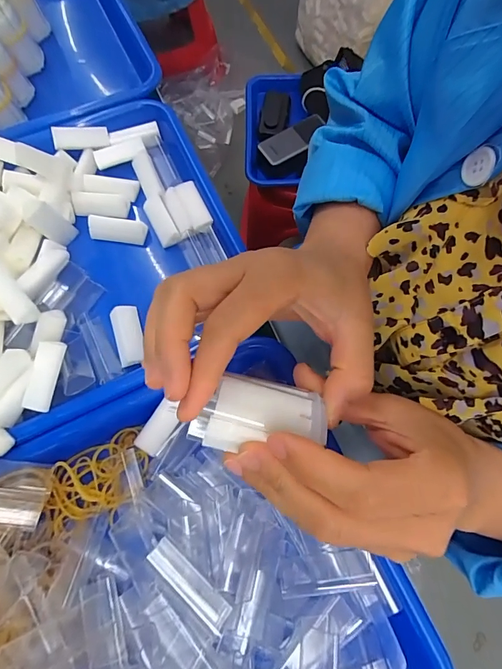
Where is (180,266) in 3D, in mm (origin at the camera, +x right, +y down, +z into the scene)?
(-63, -65, 358)

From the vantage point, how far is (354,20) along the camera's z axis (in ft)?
3.363

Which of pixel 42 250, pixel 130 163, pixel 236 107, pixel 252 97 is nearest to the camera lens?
pixel 42 250

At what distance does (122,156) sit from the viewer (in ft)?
1.150

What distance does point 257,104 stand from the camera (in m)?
0.727

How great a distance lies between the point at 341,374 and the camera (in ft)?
0.618

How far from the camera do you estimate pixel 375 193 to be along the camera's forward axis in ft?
0.823

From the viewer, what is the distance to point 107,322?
1.070 feet

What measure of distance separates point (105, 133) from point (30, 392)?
23.2 centimetres

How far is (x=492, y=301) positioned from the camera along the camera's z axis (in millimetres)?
205

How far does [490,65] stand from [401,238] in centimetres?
9.6

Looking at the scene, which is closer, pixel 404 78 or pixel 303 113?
pixel 404 78

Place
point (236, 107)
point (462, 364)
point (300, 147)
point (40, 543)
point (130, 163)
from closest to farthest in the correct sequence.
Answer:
point (462, 364) → point (40, 543) → point (130, 163) → point (300, 147) → point (236, 107)

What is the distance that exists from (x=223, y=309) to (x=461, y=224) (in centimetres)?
14.1

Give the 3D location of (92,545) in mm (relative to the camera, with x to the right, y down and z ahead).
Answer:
(-100, 131, 275)

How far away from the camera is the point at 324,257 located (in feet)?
0.695

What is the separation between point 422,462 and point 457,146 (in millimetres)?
153

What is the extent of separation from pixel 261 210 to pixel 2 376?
0.558m

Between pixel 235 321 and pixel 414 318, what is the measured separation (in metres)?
0.132

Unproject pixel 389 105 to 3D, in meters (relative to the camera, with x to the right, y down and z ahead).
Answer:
(0.100, -0.165, 0.257)

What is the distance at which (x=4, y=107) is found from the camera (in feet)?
1.124

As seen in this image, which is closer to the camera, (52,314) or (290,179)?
(52,314)

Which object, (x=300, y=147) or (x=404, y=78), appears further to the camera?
(x=300, y=147)
